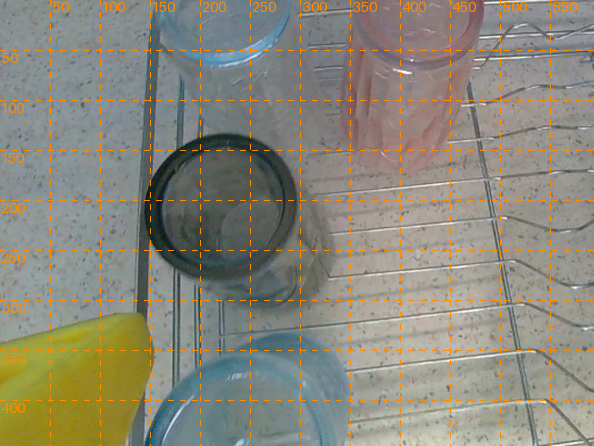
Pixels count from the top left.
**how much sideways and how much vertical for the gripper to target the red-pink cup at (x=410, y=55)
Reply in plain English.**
To line the gripper up with the red-pink cup at (x=410, y=55), it should move 0.7 inches to the right and 1.1 inches up.

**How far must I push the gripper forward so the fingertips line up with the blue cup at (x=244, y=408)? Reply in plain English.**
Counting only the direction the gripper points, the blue cup at (x=244, y=408) is ahead of the jaw tips by 1.3 inches.

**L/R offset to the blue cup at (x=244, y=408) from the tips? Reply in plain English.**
Taken left-right from the claw, the blue cup at (x=244, y=408) is located 1.7 inches to the left.

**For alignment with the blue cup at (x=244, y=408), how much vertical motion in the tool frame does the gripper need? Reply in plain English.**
The vertical component of the blue cup at (x=244, y=408)'s offset from the gripper axis, in the wrist image, is 2.7 inches down.

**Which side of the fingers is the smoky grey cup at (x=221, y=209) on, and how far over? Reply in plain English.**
The side offset from the fingertips to the smoky grey cup at (x=221, y=209) works out to 2.4 inches to the left.

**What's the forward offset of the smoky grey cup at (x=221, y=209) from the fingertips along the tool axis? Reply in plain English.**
The along-axis distance from the fingertips to the smoky grey cup at (x=221, y=209) works out to 3.4 inches.

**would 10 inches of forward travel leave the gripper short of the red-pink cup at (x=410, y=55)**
No

